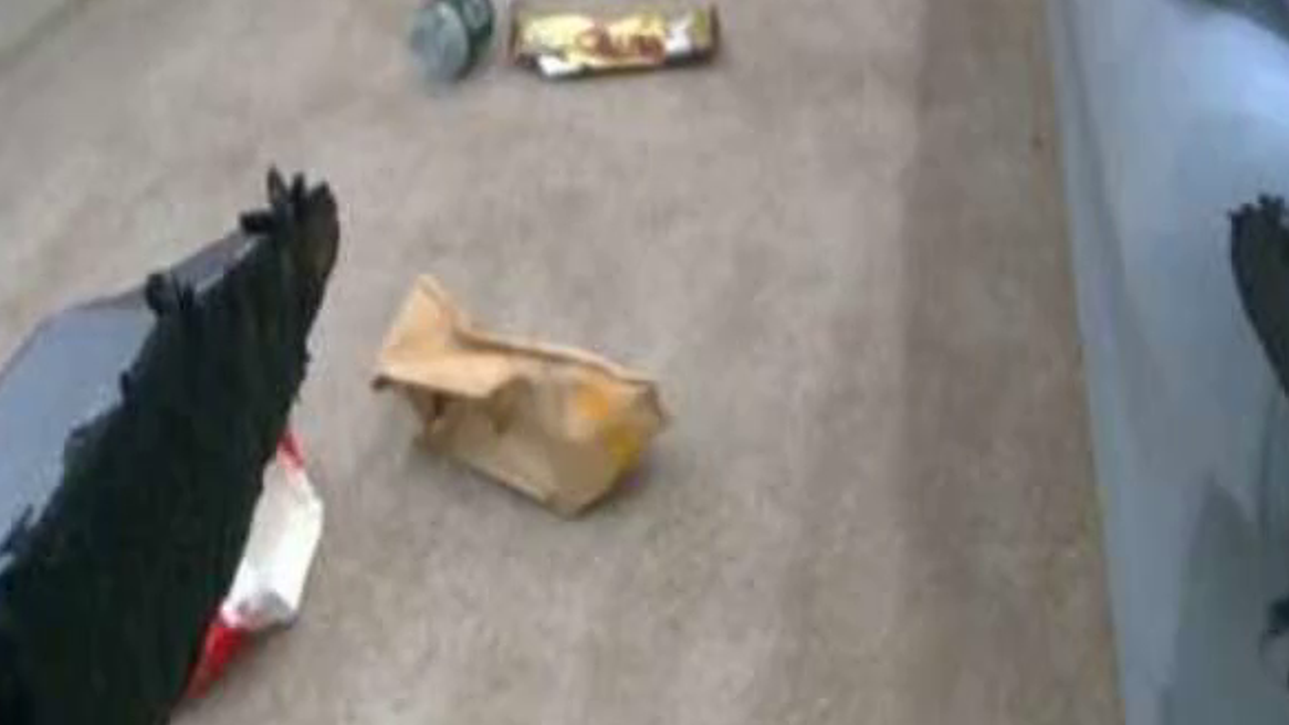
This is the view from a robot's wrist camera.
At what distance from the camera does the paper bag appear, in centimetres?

The depth of the paper bag is 66.3 centimetres.

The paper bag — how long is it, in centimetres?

The longest visible dimension of the paper bag is 17.5 centimetres.

